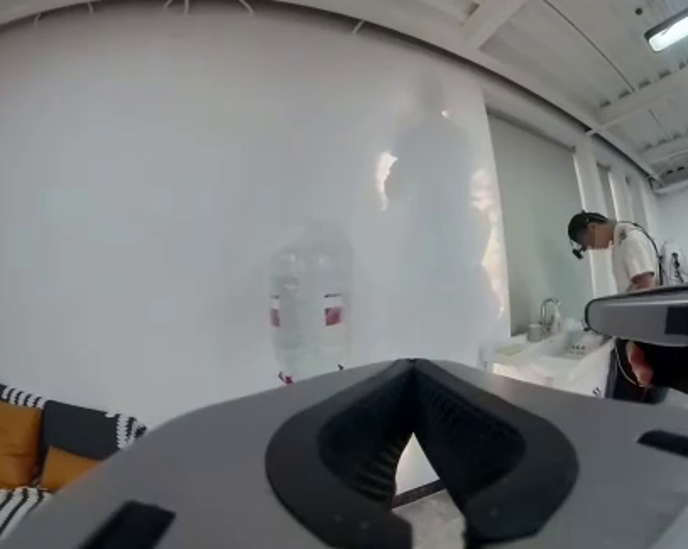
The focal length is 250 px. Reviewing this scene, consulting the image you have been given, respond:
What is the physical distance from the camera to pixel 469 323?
1228 millimetres

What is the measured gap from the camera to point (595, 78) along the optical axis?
1.15 m

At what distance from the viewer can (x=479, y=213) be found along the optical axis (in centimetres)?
128.6

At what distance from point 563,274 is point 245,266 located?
2.28m

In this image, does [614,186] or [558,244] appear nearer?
[558,244]

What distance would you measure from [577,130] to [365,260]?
270.1 cm

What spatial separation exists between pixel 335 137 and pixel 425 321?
99.1 cm

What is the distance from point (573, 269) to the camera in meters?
1.68

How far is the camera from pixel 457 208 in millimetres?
1254

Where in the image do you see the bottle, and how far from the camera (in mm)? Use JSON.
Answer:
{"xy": [305, 306], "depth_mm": 827}

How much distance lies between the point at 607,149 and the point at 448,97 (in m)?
2.62

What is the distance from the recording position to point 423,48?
1.29 metres

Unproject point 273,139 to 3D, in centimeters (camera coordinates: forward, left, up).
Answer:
(107.4, 34.4, 59.5)

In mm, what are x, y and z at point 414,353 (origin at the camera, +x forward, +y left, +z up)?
(1157, -319, -381)

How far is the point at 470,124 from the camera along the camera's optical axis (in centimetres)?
132.1

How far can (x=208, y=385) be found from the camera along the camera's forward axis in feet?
3.22

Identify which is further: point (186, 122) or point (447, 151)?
point (447, 151)

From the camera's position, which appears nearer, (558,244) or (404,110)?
(404,110)
